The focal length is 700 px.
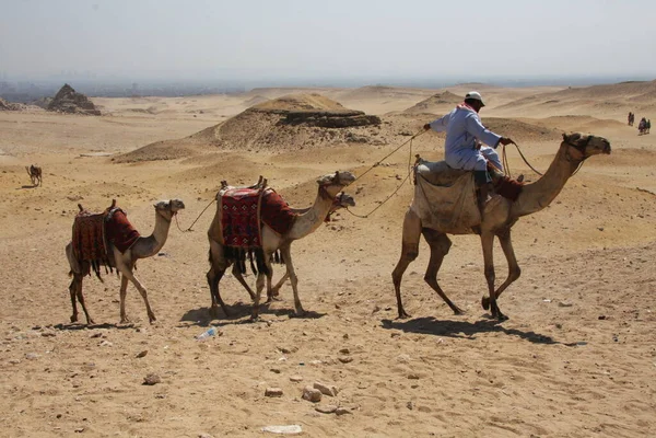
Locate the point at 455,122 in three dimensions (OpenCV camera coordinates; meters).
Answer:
(1.69, -1.28, 9.32)

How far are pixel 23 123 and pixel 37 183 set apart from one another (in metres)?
41.1

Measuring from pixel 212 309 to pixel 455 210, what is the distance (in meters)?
4.14

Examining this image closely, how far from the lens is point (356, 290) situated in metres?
12.3

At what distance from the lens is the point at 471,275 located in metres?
12.4

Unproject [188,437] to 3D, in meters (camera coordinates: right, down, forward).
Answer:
(-1.04, 1.63, 5.27)

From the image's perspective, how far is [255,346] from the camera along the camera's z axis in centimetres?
789

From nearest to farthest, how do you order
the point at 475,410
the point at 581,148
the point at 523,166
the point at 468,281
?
the point at 475,410 < the point at 581,148 < the point at 468,281 < the point at 523,166

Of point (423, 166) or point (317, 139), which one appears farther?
point (317, 139)

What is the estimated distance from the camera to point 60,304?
40.3 feet

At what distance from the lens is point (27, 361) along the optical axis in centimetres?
755

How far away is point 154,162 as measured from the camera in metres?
35.4

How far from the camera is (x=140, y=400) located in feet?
19.8

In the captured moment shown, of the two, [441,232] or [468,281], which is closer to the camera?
[441,232]

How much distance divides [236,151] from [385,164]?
1465cm

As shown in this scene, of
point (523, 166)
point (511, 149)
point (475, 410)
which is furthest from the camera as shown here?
point (511, 149)

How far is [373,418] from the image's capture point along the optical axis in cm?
584

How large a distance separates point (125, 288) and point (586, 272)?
24.0 ft

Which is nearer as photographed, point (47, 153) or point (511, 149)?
point (511, 149)

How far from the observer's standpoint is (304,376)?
6738 millimetres

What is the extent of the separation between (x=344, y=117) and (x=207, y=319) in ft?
88.1

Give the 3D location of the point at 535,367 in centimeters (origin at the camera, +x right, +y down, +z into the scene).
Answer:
(207, 148, 704)

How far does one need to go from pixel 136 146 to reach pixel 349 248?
38.5m
